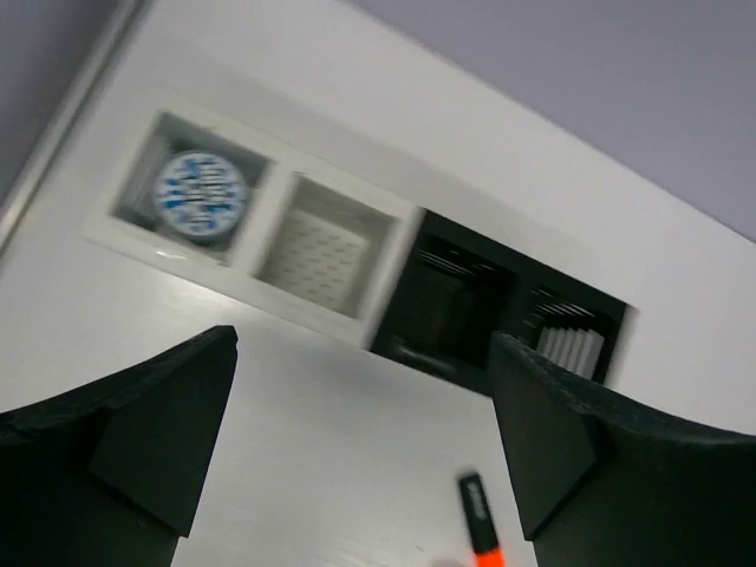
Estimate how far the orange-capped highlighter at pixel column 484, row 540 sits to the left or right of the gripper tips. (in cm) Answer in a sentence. In the left-right direction, the orange-capped highlighter at pixel column 484, row 540 is displaced from the claw by 10.9 centimeters right.
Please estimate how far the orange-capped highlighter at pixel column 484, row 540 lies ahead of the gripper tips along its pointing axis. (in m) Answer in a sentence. Moving straight along its axis, the tool tip reaches the level of the orange-capped highlighter at pixel column 484, row 540 after 0.013 meters.
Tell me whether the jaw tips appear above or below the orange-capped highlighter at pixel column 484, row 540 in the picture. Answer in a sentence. The jaw tips appear above the orange-capped highlighter at pixel column 484, row 540 in the picture.
